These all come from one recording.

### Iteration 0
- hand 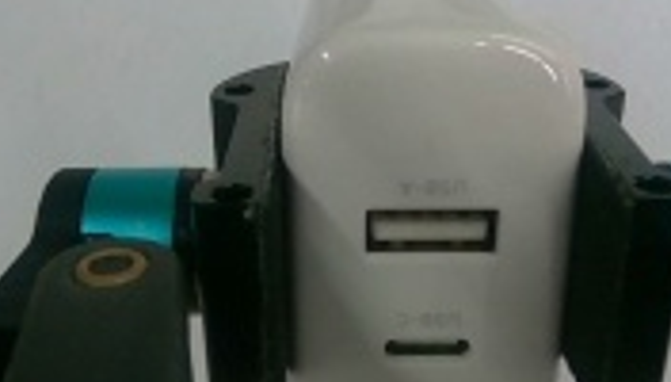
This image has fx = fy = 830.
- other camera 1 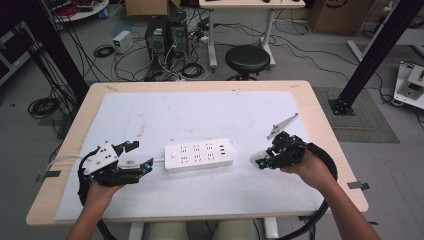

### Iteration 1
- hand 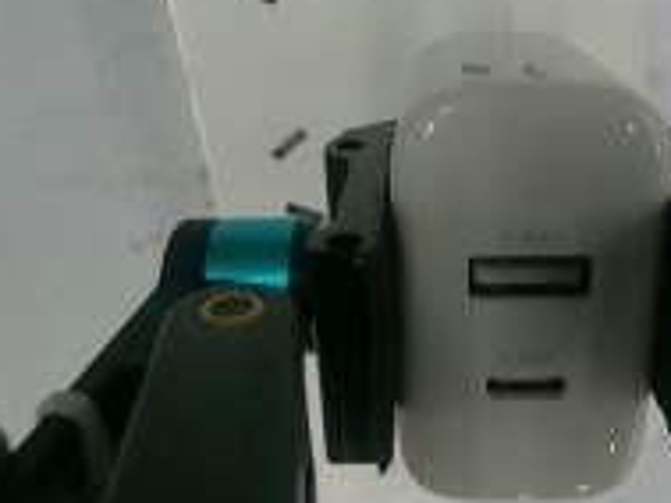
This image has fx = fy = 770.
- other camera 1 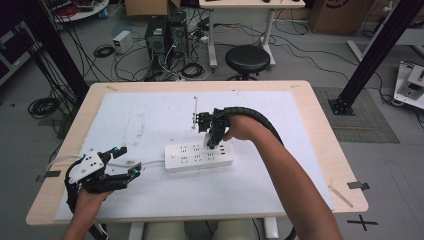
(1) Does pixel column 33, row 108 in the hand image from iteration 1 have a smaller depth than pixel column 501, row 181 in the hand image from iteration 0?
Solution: no
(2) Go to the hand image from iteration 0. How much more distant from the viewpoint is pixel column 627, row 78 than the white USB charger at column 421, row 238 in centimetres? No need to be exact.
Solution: 11
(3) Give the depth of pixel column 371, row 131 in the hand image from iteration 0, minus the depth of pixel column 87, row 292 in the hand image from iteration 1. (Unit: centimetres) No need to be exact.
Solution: -10
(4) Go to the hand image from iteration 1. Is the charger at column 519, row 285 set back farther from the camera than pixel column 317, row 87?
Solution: no
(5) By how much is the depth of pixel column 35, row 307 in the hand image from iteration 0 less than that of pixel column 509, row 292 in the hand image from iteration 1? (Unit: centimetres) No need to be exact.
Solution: 2
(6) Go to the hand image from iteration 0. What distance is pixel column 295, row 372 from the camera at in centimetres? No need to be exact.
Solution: 10
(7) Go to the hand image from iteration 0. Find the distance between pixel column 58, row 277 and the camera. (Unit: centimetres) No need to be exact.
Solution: 7
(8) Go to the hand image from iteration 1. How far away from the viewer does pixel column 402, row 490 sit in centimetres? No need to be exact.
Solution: 20
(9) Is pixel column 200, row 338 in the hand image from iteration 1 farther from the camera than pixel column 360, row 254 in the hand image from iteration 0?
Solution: no
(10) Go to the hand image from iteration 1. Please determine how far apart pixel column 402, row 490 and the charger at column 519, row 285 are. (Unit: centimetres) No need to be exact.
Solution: 12
